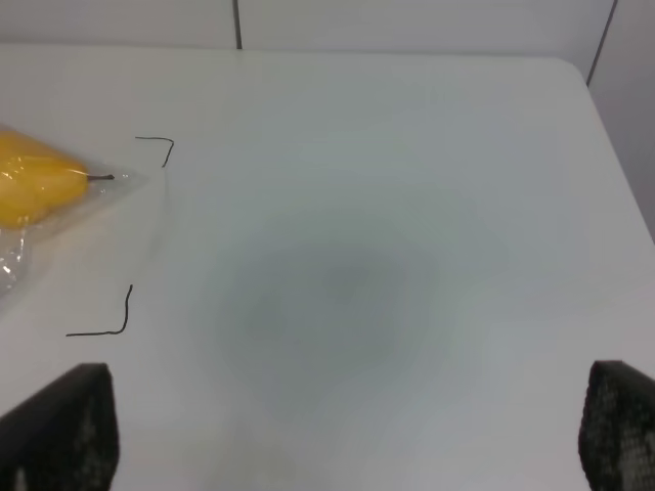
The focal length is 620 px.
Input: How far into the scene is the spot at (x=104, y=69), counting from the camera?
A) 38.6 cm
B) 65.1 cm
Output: B
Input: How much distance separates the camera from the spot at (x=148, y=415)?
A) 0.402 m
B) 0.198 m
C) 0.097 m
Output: A
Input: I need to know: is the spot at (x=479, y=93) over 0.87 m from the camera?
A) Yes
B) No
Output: B
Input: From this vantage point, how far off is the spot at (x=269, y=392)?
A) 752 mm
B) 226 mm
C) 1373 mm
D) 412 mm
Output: D
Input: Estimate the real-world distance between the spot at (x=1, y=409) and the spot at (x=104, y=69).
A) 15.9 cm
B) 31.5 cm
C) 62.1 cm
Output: C
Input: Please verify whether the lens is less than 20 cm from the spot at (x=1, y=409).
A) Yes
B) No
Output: A
